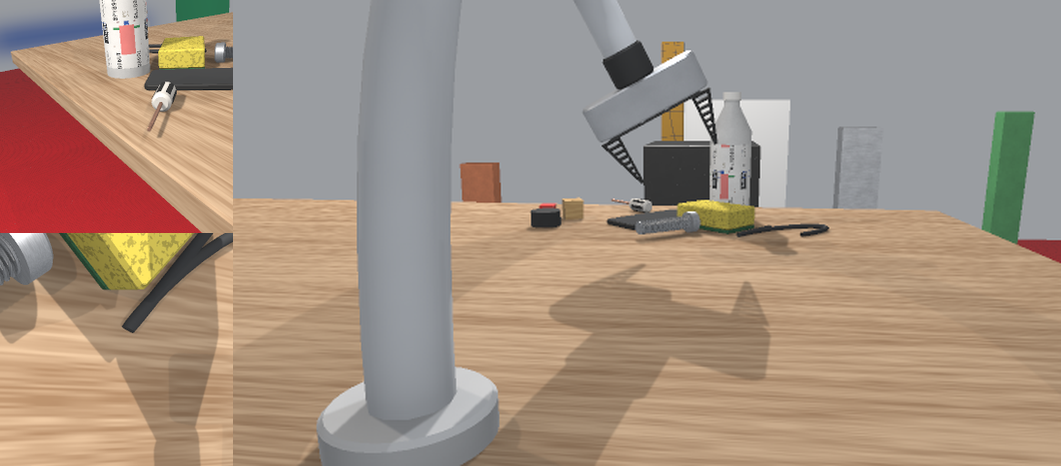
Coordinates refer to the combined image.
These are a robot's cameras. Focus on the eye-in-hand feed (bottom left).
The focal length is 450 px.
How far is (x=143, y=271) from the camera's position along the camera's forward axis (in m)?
0.20

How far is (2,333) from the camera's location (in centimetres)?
20.6

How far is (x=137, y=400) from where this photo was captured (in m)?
0.25

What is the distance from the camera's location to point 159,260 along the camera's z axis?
0.683 feet

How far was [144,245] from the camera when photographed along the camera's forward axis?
20.3 cm

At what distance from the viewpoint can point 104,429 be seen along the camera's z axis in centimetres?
24.4

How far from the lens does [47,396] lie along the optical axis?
0.22m
